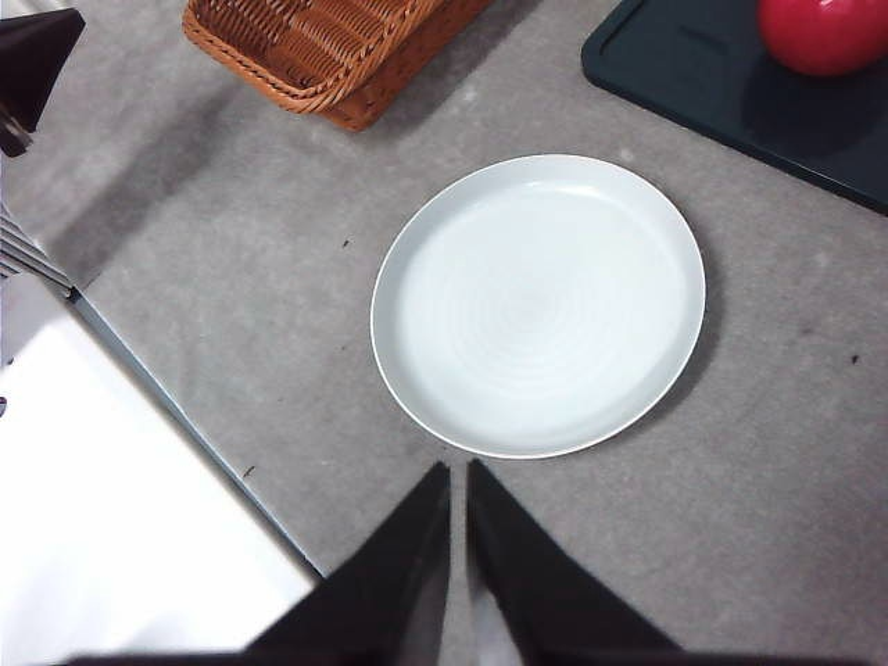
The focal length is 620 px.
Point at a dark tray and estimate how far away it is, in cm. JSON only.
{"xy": [691, 61], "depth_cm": 39.1}
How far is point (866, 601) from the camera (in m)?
0.262
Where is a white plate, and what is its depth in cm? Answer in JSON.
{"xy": [541, 290], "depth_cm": 36.0}
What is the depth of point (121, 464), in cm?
39.9
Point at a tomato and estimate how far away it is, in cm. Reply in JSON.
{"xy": [822, 38], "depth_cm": 32.2}
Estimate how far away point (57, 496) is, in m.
0.404
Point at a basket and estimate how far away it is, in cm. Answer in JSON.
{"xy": [310, 49], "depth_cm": 50.3}
